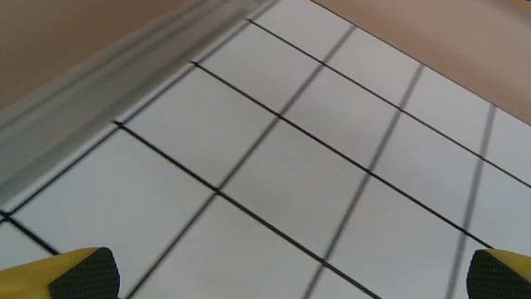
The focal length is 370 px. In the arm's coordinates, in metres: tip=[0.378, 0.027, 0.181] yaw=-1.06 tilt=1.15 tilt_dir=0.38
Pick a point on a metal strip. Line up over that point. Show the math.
Metal strip: pixel (96, 102)
Spot straight below the gripper: below the picture
Error right in the picture: about -0.126 m
Error up in the picture: about 0.183 m
Picture right, in the arm's axes = (cos(yaw), sin(yaw)) = (cos(-1.06), sin(-1.06)) = (0.489, -0.872)
Picture up, in the arm's axes = (-sin(yaw), cos(yaw)) = (0.872, 0.489)
Move = error right * picture right + error up * picture up = -0.126 * (0.489, -0.872) + 0.183 * (0.872, 0.489) = (0.098, 0.199) m
New position = tip + move = (0.378, 0.027) + (0.098, 0.199) = (0.476, 0.226) m
Length of the move = sqrt(0.098^2 + 0.199^2) = 0.222 m
Lined up before moving (within 0.02 m)? 0.222 >= 0.02, so no
